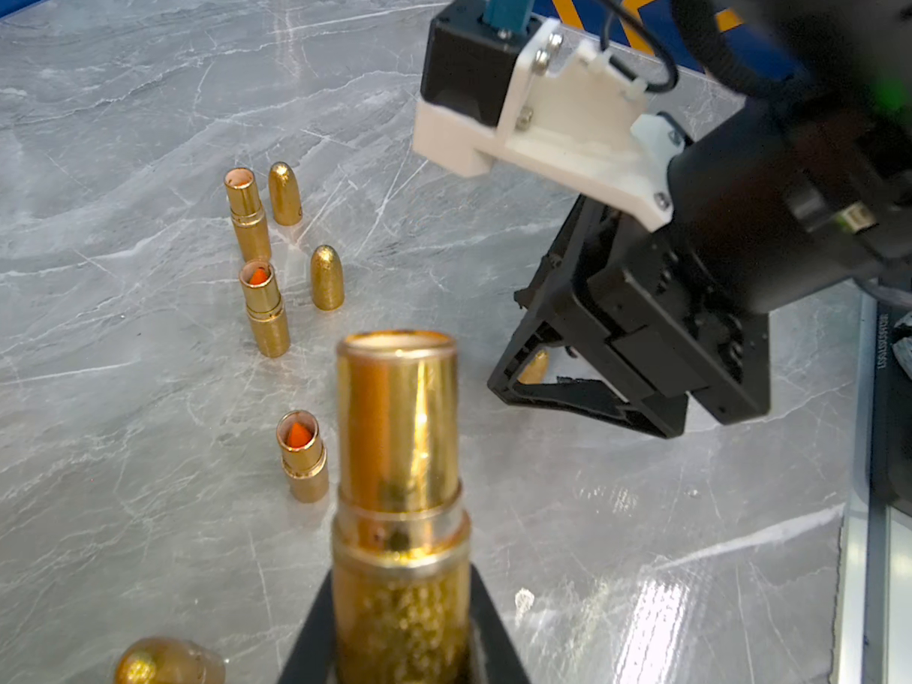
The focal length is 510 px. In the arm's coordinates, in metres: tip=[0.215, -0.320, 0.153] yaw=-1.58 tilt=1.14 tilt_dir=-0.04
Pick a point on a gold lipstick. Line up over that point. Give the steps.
Gold lipstick: at (396, 422)
Where the gripper would land: (404, 588)
Error right in the image ≈ -0.004 m
Error up in the image ≈ 0.008 m
Image right, in the arm's axes = (cos(yaw), sin(yaw)) = (cos(-1.58), sin(-1.58)) = (-0.009, -1.000)
Image up, in the arm's axes = (-sin(yaw), cos(yaw)) = (1.000, -0.009)
Move = error right * image right + error up * image up = -0.004 * (-0.009, -1.000) + 0.008 * (1.000, -0.009) = (0.008, 0.004) m
Target = tip + move = (0.215, -0.320) + (0.008, 0.004) = (0.223, -0.316) m
Distance to move = sqrt(0.008^2 + 0.004^2) = 0.009 m
Lined up before moving (within 0.02 m)? 0.009 < 0.02, so yes
